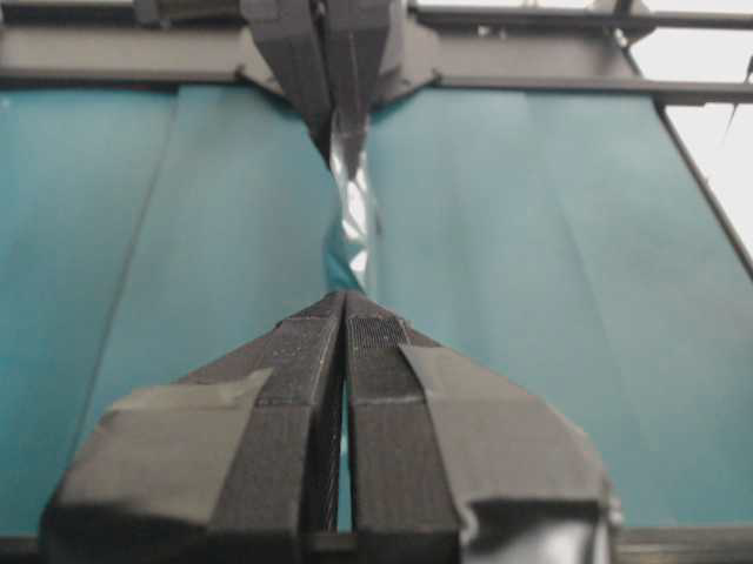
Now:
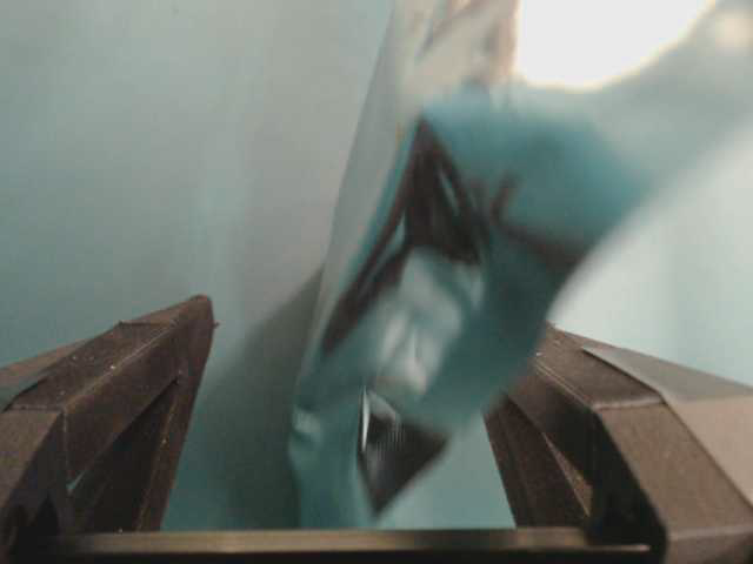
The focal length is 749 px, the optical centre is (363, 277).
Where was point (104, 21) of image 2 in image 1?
[190, 311]
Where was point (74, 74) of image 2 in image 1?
[183, 338]
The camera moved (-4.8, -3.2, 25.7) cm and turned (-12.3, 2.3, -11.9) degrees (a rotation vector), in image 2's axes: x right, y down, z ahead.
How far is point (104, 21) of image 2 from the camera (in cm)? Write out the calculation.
Same point in image 1: (190, 311)
Lens distortion: small
With the camera's turn undone = (190, 311) rotated by (12.3, -2.3, 11.9) degrees = (168, 109)
Shift in y = 109 - 21 = 88 px
Pixels from centre = 109 - 277 = -168 px
Depth = (focal length * move down - pixels from centre * move ahead) / shift = (749 * (-3.2) - (-168) * 25.7) / 88 = (-2396.8 - (-4317.6)) / 88 = 1920.8 / 88 = 21.8 cm
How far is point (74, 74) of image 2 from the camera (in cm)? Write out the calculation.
Same point in image 1: (183, 338)
Lens distortion: small
With the camera's turn undone = (183, 338) rotated by (12.3, -2.3, 11.9) degrees = (157, 135)
Shift in x = 157 - 74 = 83 px
Pixels from centre = 157 - 363 = -206 px
Depth = (focal length * move right - pixels from centre * move ahead) / shift = (749 * (-4.8) - (-206) * 25.7) / 83 = (-3595.2 - (-5294.2)) / 83 = 1699 / 83 = 20.5 cm
